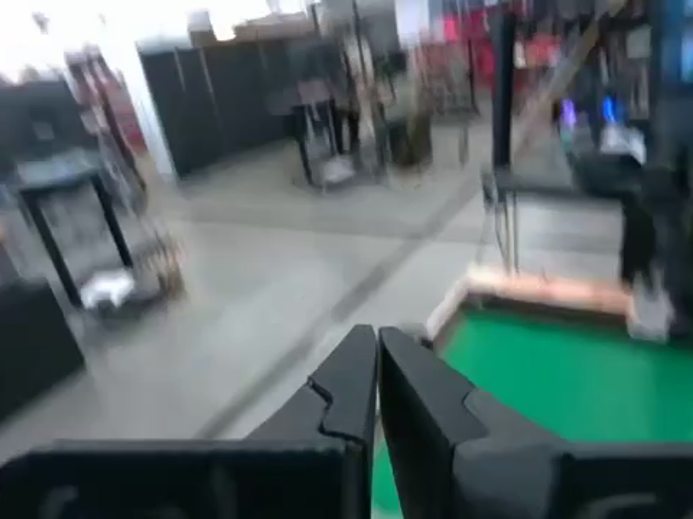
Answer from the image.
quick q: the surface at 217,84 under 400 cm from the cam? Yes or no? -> No.
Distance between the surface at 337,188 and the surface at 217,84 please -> 185.6 cm
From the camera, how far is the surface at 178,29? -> Its depth is about 470.5 cm.
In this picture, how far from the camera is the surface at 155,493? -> Around 3.5 cm.
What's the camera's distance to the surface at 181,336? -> Roughly 265.5 cm.
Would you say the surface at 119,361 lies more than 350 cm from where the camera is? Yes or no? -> No.
